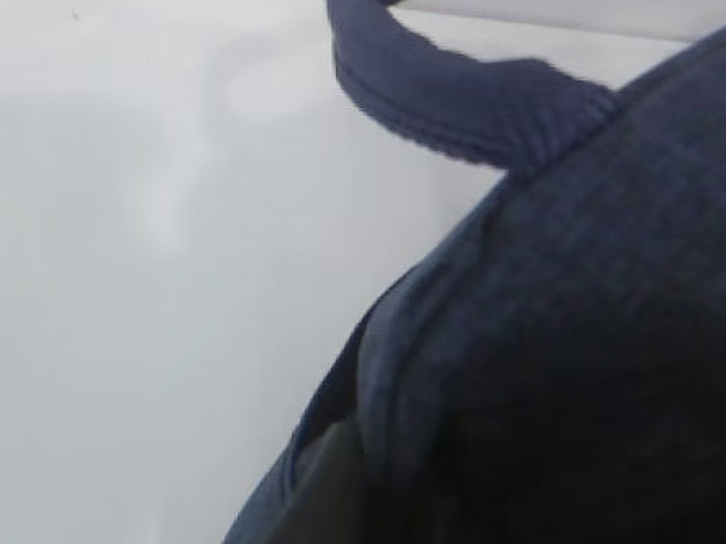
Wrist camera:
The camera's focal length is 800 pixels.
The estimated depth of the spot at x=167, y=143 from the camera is 33 centimeters.
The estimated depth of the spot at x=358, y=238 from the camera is 32 centimeters.
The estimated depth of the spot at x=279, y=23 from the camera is 37 centimeters.
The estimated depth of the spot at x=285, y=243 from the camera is 31 centimeters.
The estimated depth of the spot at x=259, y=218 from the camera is 32 centimeters.
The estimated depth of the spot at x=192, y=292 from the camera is 29 centimeters.
